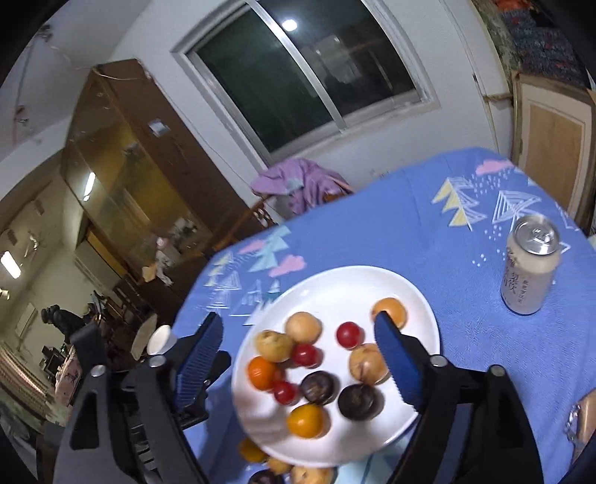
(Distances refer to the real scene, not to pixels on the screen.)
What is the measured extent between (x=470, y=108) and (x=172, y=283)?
6.998 ft

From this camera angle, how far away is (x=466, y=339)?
0.182m

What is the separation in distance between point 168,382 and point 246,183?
4.962ft

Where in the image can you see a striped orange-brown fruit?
(389, 311)

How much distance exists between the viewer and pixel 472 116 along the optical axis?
0.821m

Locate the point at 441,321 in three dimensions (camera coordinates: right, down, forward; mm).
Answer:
(161, 76, 215)

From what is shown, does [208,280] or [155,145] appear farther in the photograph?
[155,145]

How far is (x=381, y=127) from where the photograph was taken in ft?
3.421

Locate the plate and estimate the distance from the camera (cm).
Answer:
(335,279), 32.3 cm

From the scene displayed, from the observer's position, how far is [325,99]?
1.091m

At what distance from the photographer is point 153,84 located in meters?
0.957

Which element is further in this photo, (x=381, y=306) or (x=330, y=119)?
(x=330, y=119)

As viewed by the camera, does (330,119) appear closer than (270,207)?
Yes

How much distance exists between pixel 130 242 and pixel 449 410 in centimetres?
209.2

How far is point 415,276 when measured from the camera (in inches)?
11.04

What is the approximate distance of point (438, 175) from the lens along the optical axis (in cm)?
38.4

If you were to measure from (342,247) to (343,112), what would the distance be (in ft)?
3.641

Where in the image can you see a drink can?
(530, 268)

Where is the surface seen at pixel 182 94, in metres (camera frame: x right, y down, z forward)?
(-0.742, -1.013, 1.048)

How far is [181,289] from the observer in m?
1.388
